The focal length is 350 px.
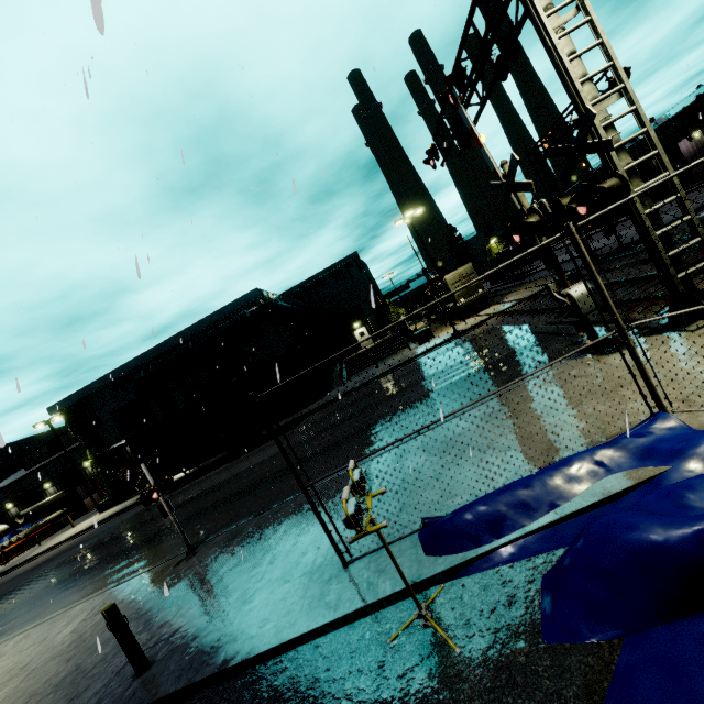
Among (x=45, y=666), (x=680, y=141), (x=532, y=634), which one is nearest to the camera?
(x=532, y=634)

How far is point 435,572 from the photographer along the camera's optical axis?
447 centimetres

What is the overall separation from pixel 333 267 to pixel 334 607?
56189mm

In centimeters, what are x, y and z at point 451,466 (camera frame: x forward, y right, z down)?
(686, 194, 224)

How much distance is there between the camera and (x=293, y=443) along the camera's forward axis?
18.7 meters

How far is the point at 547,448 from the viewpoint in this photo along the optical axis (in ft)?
19.0

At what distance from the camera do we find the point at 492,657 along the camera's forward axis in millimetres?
3305

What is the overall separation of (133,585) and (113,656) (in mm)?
3530

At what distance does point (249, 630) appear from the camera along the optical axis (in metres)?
5.27

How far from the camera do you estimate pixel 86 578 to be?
14266mm

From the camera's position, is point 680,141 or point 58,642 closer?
point 58,642

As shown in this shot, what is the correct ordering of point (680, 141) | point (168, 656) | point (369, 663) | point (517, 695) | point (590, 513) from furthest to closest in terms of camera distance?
point (680, 141)
point (168, 656)
point (590, 513)
point (369, 663)
point (517, 695)

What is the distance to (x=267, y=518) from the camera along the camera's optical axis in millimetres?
9312

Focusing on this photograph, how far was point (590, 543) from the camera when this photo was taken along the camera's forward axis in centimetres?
337

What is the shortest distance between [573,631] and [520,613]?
0.57 m

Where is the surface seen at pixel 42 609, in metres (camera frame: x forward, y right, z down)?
(13.13, -11.55, 9.62)

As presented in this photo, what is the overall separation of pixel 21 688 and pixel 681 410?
43.5 ft

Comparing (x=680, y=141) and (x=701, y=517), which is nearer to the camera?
(x=701, y=517)

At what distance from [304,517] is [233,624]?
2.71 m

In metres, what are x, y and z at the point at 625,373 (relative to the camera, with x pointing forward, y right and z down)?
(6.85, 5.32, 0.42)

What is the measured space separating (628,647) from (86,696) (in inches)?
314

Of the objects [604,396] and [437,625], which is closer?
[437,625]

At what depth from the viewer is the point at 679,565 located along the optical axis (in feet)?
9.39
